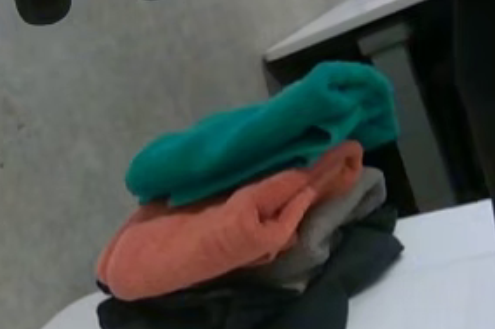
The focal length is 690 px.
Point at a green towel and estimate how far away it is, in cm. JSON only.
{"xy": [342, 101], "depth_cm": 53.5}
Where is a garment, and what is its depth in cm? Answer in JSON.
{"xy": [168, 249], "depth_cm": 58.0}
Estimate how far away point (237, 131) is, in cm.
55.3
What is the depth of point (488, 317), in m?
0.477
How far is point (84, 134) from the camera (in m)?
1.058
